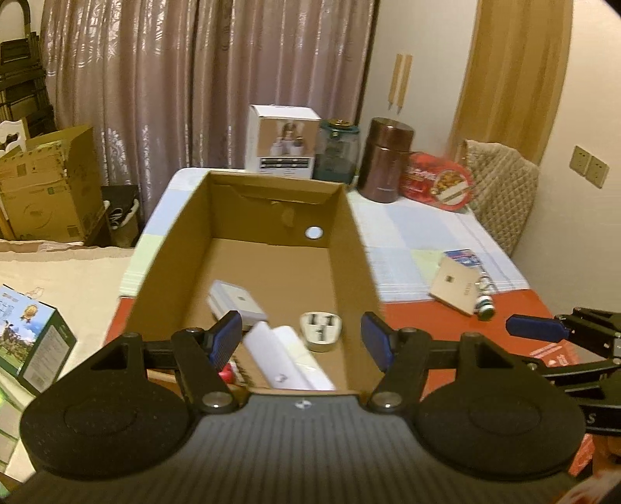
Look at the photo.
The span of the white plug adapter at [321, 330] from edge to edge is 2 inches.
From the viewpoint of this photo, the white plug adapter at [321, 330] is 13 inches away.
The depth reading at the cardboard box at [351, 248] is 14 inches.
